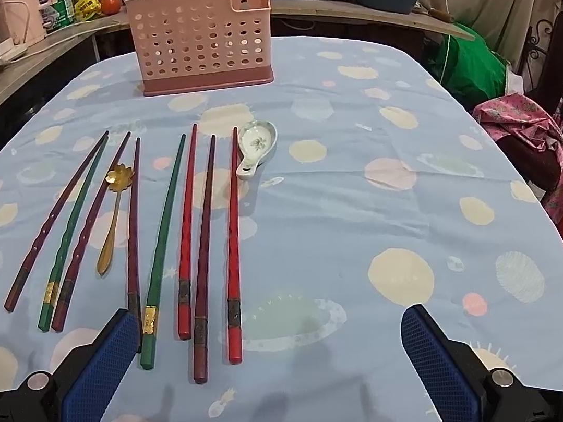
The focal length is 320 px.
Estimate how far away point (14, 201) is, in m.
0.270
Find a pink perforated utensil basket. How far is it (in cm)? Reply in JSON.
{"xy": [198, 37], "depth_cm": 36.0}
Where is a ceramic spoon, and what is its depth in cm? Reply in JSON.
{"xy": [256, 138], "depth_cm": 31.2}
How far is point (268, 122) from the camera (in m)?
0.315
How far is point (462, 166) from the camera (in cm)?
28.8
